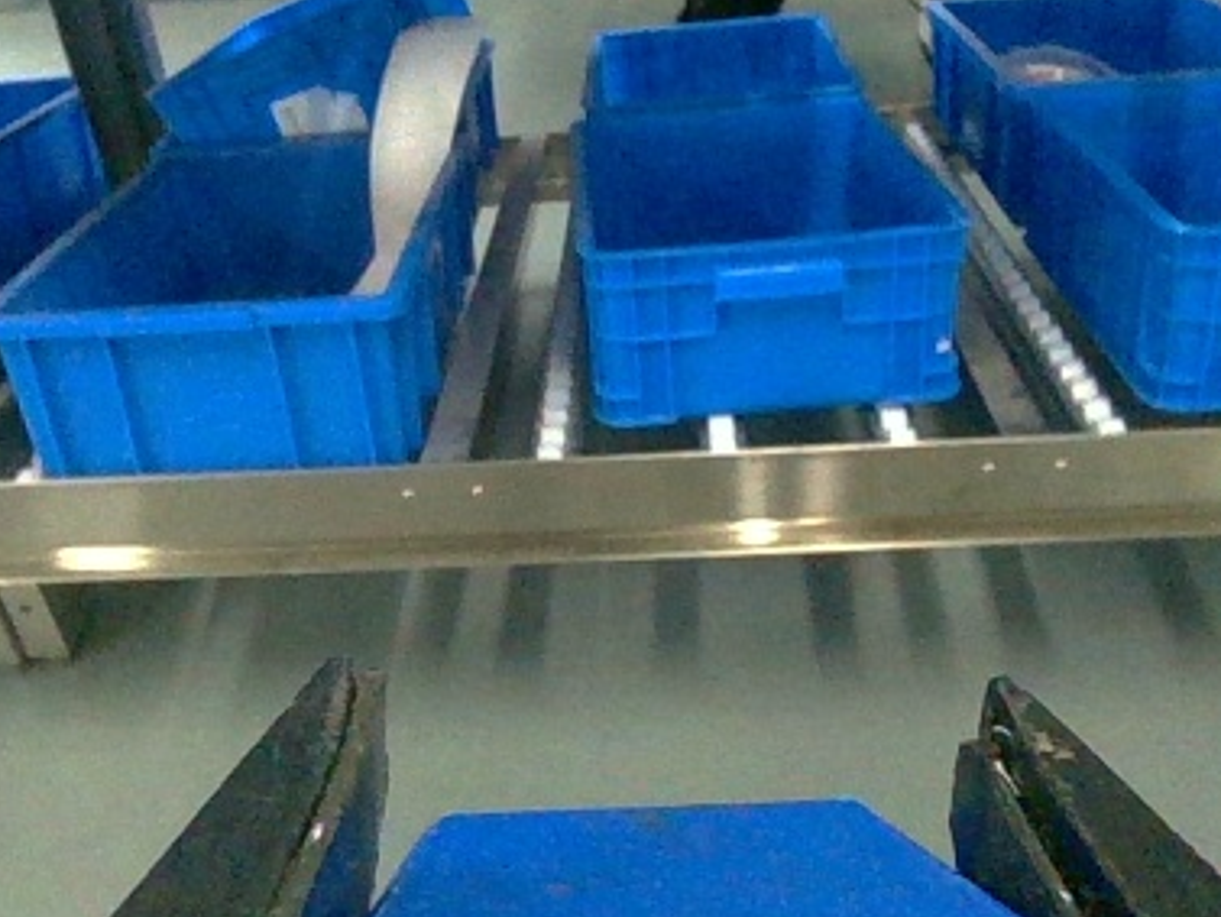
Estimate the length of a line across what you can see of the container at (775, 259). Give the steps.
Real size ≈ 31.0 cm
Opposite edges: (583, 271), (964, 248)
Apparent size = √((964 - 583)² + (271 - 248)²) = 382 px
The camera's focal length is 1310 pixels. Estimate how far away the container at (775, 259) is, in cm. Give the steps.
Distance = focal length × real size / apparent size = 1310 × 31.0 / 382 = 106.3 cm
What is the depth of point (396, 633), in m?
1.448
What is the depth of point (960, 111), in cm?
169.8
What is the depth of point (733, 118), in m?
1.425
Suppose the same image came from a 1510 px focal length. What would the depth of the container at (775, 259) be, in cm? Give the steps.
Distance = focal length × real size / apparent size = 1510 × 31.0 / 382 = 122.5 cm
